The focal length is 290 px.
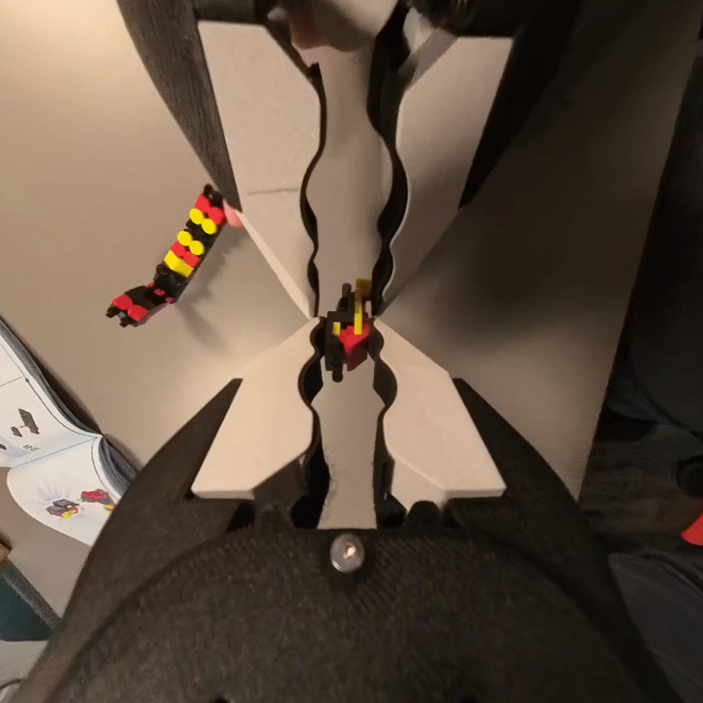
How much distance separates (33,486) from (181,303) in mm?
223

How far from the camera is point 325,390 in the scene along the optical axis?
0.224 meters

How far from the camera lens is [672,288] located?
0.192 metres

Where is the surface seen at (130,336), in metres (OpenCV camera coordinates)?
(-0.158, -0.011, 0.212)

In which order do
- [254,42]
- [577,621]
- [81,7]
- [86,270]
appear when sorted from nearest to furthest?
1. [577,621]
2. [254,42]
3. [81,7]
4. [86,270]

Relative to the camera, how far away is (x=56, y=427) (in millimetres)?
230

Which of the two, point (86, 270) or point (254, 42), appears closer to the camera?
point (254, 42)

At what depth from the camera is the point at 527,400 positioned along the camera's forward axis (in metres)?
0.221

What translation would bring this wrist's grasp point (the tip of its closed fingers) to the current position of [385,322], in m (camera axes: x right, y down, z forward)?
(0.023, -0.005, 0.049)

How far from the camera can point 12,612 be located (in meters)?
0.362

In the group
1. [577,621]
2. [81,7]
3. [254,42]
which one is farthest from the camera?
[81,7]

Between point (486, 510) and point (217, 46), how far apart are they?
0.113 m

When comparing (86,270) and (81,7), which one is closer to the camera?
(81,7)

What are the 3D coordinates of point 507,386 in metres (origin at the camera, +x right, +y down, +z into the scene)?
(0.115, 0.026, 0.217)

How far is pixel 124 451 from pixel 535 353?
1.112 ft

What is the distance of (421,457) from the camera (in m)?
0.071

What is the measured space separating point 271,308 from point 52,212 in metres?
0.141

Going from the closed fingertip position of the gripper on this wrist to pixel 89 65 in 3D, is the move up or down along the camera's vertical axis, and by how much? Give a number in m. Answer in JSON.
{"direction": "up", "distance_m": 0.132}

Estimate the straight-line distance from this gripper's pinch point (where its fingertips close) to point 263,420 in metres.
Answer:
0.083

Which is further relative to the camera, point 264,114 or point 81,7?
point 81,7

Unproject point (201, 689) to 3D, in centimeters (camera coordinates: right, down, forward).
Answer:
(-1.9, 4.3, 3.7)

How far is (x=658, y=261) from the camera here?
192 millimetres

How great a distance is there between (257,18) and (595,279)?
0.213 meters

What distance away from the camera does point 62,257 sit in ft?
0.626

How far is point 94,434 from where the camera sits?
242mm

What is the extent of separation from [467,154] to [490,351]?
0.484 ft

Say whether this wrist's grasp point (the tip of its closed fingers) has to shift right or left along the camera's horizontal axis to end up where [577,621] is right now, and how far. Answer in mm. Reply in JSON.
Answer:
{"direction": "right", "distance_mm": 33}
